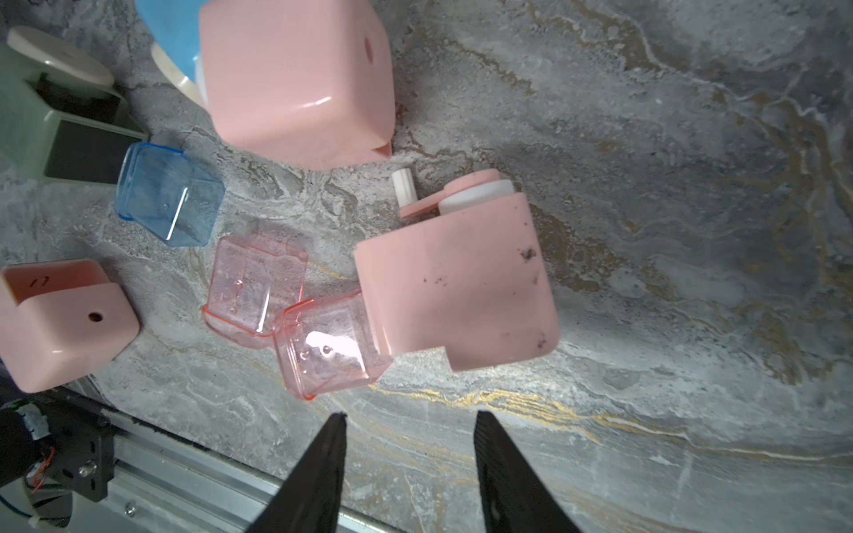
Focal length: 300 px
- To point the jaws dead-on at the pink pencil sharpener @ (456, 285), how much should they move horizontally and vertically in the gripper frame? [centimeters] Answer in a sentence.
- Shift 1.6cm right and 2.6cm up.
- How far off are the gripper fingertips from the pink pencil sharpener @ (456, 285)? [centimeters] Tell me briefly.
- About 5.1cm.
